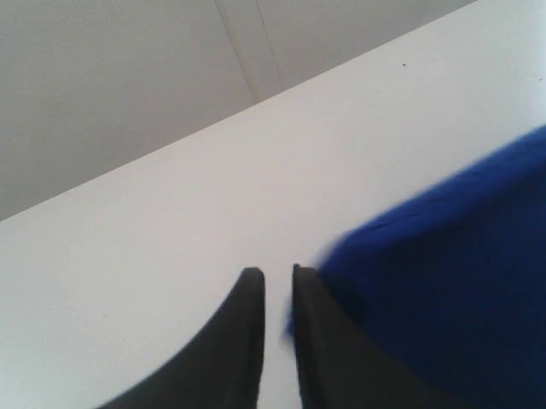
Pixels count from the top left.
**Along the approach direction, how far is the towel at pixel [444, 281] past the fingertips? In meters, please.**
about 0.063 m

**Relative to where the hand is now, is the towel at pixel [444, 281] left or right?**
right

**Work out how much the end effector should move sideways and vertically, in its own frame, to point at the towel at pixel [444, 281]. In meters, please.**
right 0.077 m, down 0.036 m

